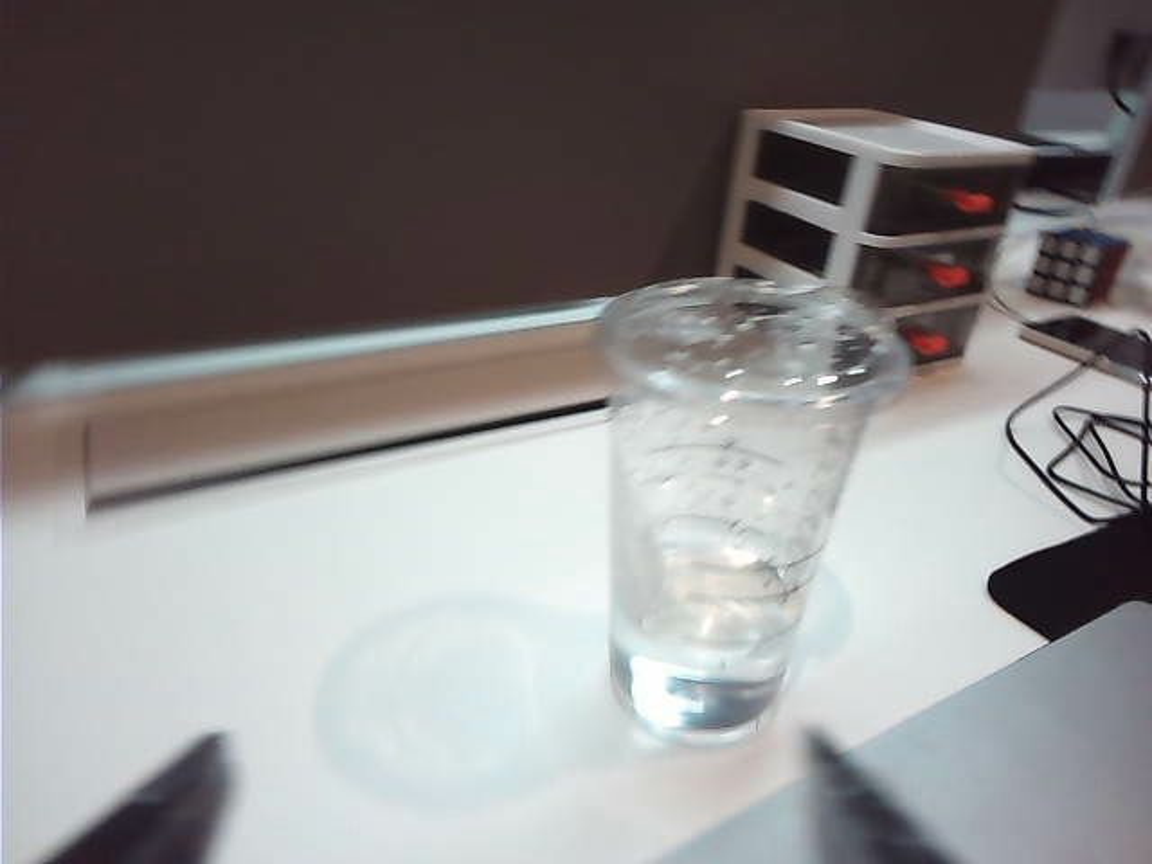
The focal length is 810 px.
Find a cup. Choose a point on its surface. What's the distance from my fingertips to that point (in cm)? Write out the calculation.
Where the fingertips would meet: at (511, 761), depth ≈ 9.5 cm
Cup: at (742, 506), depth ≈ 23.6 cm
Ahead = object depth - fingertip depth = 23.6 - 9.5 = 14.1 cm
Right of the fingertips ≈ 5.3 cm
Down from the fingertips ≈ -1.7 cm
Total distance = sqrt(ahead^2 + right^2 + down^2) = sqrt(14.1^2 + 5.3^2 + (-1.7)^2) = 15.2 cm
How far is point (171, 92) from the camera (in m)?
0.44
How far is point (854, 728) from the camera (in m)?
0.30
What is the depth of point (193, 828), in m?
0.09
